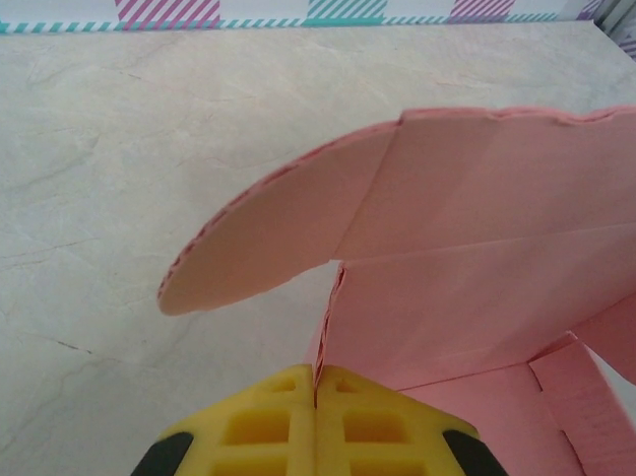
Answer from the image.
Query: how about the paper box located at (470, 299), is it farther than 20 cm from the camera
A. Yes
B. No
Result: B
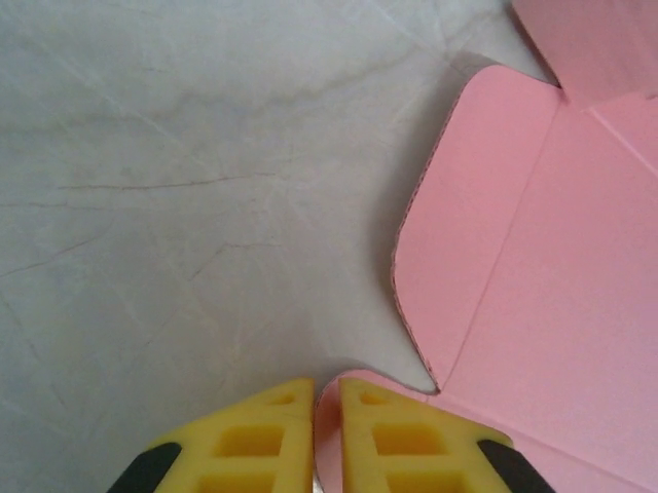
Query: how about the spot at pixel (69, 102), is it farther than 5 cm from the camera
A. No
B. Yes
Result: B
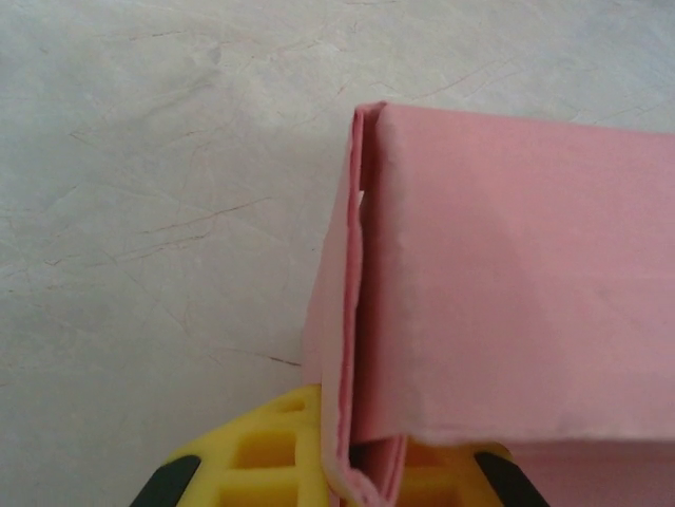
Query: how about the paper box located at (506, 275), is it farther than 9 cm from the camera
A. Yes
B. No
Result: B
